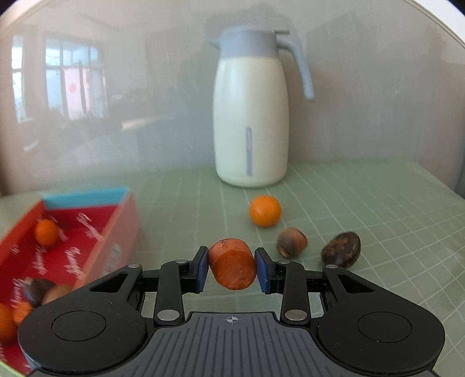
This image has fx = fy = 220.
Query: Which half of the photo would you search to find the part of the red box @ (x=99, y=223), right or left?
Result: left
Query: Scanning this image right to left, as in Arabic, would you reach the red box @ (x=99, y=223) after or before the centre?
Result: after
